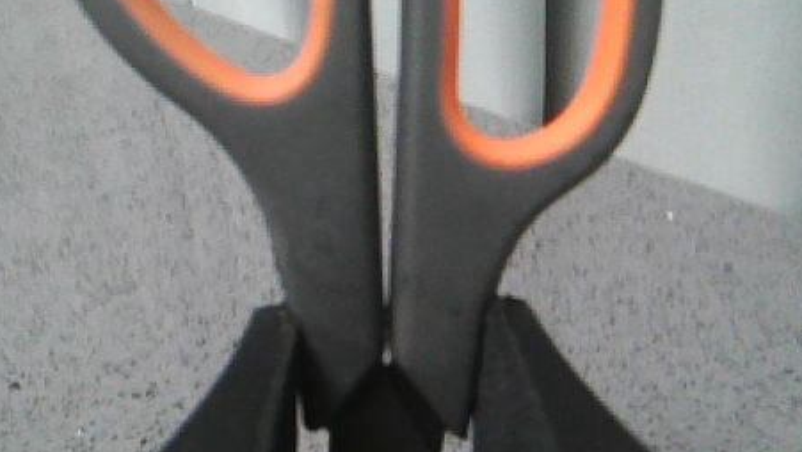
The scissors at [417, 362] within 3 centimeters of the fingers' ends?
Yes
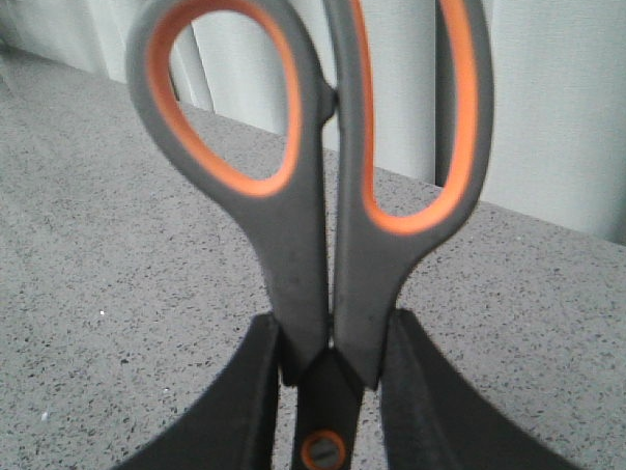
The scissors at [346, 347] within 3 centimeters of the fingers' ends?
Yes
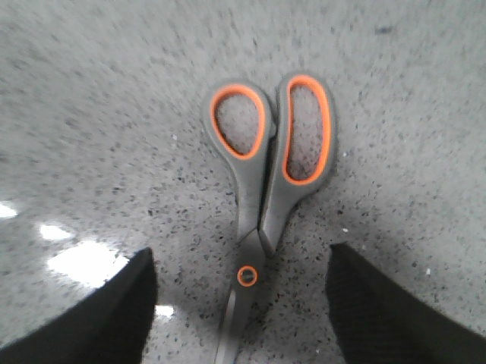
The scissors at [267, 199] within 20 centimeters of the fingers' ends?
Yes
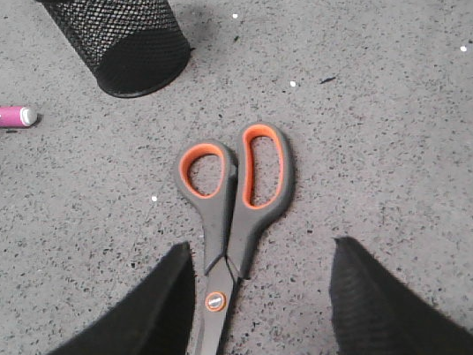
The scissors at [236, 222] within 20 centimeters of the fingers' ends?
Yes
